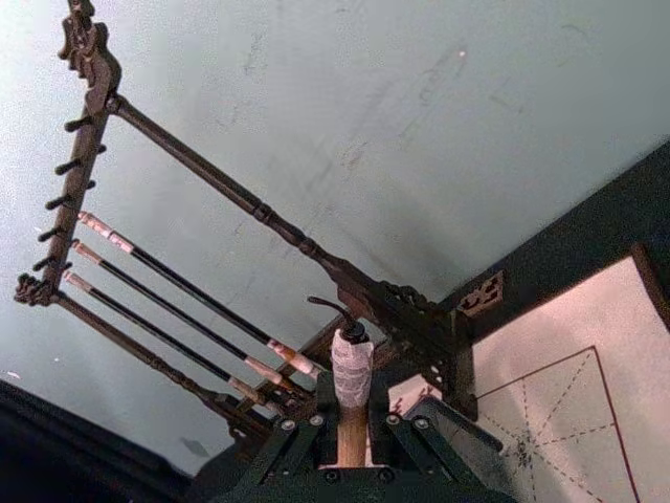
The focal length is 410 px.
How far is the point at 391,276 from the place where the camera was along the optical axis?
0.44 m

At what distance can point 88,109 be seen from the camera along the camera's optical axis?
276mm

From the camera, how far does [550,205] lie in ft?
1.13

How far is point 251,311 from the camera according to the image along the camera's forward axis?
21.12 inches

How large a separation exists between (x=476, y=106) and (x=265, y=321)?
36.1 centimetres

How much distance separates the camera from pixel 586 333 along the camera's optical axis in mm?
246

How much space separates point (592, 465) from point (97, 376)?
2.644 ft

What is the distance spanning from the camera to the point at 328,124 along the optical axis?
356mm

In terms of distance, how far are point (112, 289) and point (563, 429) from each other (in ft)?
1.87

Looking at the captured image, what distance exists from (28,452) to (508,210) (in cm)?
100.3

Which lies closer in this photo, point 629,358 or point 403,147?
point 629,358

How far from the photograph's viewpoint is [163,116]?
39.3cm

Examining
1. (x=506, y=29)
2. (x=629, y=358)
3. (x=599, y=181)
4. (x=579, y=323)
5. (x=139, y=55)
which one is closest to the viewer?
(x=629, y=358)

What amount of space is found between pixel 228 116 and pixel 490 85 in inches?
8.81

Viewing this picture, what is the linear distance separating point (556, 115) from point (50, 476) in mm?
1061

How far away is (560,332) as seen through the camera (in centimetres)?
26.4

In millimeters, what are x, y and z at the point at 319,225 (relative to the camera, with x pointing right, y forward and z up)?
(-13, 424, 27)

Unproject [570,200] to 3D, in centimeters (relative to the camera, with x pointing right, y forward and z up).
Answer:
(19.6, 33.8, 4.2)

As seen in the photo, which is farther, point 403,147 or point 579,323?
point 403,147

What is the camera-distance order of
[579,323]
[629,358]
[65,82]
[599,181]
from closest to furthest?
[629,358] → [579,323] → [599,181] → [65,82]

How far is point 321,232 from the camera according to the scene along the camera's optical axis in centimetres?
42.8

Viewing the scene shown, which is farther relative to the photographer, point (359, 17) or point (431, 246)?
point (431, 246)

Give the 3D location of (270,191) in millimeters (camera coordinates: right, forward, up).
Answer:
(-62, 414, 61)
